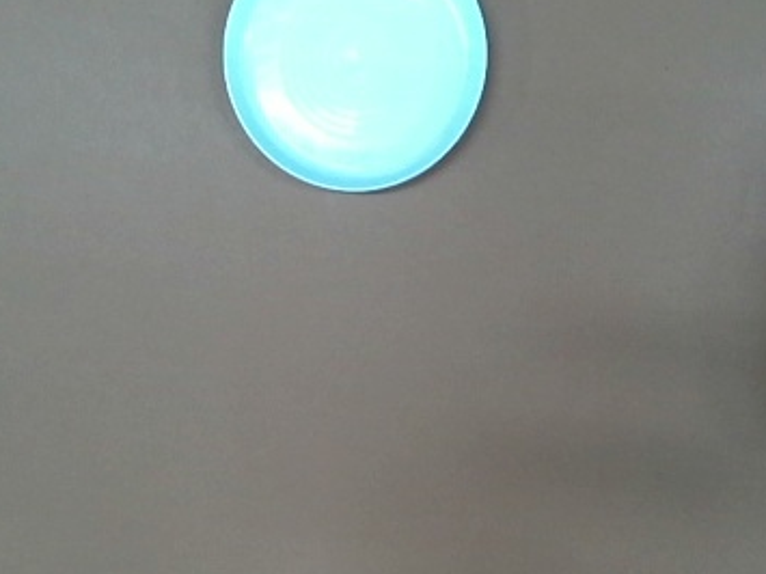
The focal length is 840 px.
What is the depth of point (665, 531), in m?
0.65
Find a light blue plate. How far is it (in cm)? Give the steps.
Position in the image: (352, 50)
Edges: (225, 55), (486, 55)
Size in pixels = 486 - 225 = 261 px
Physical size ≈ 18.5 cm
Distance from the camera = focal length · physical size / size in pixels = 840 · 18.5 / 261 = 59.5 cm
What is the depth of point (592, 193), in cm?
61.2
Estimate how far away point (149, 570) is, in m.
0.67
